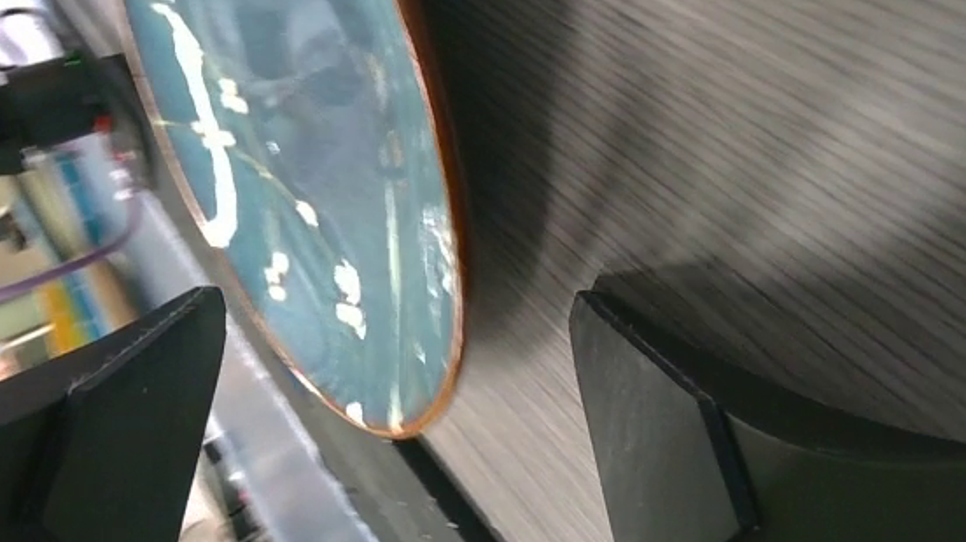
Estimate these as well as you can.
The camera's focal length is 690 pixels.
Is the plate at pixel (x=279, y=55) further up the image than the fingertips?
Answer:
Yes.
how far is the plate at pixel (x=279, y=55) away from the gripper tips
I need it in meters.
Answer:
0.097 m.
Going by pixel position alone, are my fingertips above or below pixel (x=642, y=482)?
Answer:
Above.
